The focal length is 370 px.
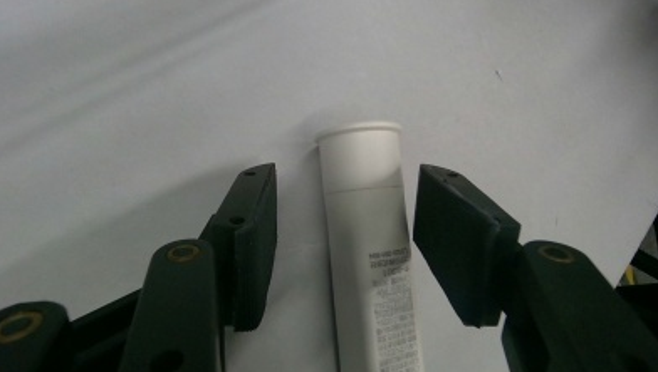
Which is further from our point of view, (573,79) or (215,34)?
(573,79)

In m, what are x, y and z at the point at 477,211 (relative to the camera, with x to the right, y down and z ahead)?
(0.031, 0.005, 0.076)

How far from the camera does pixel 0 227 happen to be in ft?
0.275

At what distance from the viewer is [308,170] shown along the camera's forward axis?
0.392 ft

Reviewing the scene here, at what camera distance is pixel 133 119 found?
99mm

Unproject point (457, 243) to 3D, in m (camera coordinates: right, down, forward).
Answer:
(0.029, 0.013, 0.082)

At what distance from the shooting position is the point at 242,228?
69 mm

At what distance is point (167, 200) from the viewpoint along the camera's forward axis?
10.0 cm

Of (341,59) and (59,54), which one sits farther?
(341,59)

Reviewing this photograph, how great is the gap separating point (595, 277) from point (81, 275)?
111mm

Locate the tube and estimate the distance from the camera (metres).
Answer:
(373, 248), 0.106 metres

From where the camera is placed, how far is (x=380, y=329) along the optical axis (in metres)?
0.103

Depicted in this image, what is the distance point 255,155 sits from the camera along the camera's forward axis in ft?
0.369

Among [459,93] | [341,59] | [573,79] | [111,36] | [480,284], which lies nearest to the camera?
[480,284]

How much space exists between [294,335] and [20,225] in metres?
0.077

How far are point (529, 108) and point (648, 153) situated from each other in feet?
0.334

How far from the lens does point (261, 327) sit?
0.349 feet

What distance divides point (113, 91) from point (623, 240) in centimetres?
23.9
